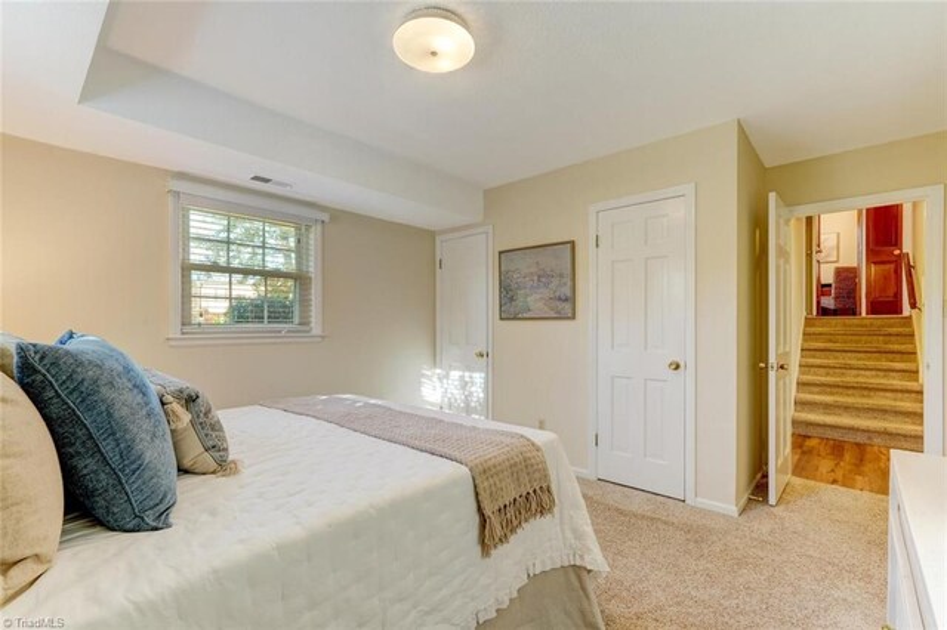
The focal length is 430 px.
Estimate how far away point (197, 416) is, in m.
1.299
